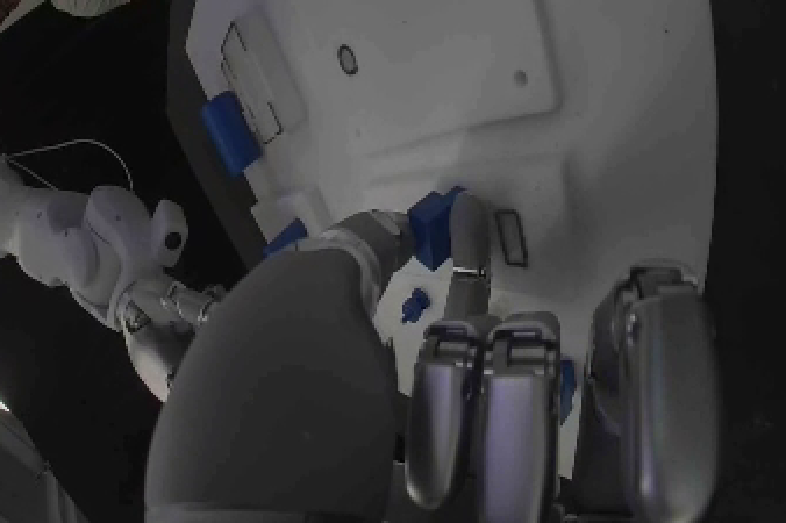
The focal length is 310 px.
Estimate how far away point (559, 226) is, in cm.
10.9
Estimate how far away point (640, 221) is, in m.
0.092
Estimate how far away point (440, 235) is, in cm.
13.5
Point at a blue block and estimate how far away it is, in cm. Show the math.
Position in the image: (224, 119)
Opposite edges: (214, 98), (246, 166)
Apparent span = √((246 − 214)² + (166 − 98)²) = 75 px
Actual span ≈ 5.6 cm
Depth = focal length × actual span ÷ apparent span = 310 × 5.6 ÷ 75 = 23.1 cm
